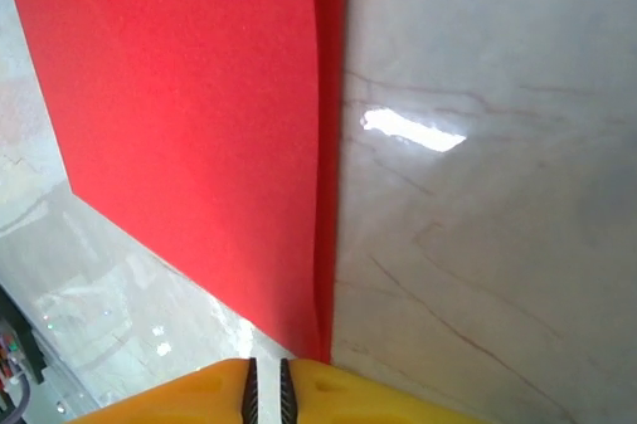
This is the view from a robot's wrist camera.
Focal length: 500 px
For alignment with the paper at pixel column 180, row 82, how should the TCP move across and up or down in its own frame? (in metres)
The sideways and vertical offset from the gripper's axis to the paper at pixel column 180, row 82 is 0.014 metres left and 0.054 metres up.
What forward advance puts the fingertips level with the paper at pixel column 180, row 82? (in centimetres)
Along the tool axis, the paper at pixel column 180, row 82 sits beyond the tool tip by 1.0 centimetres.
